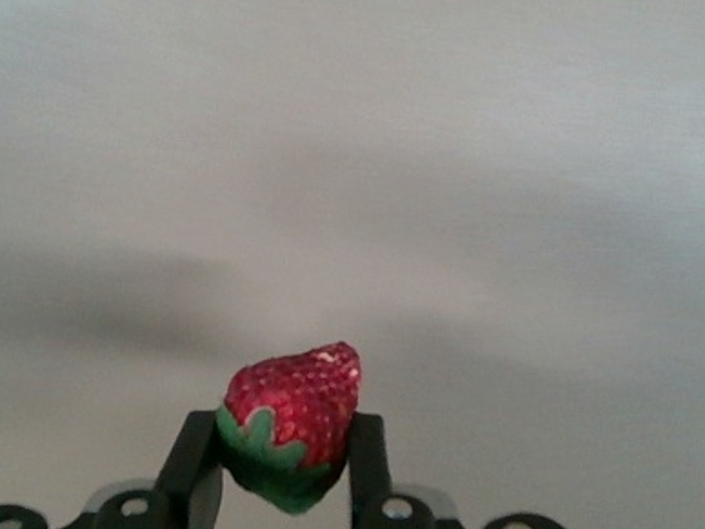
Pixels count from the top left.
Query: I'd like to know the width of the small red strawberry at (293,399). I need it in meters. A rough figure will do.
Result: 0.03 meters
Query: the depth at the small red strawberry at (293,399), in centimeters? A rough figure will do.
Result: 14 centimeters
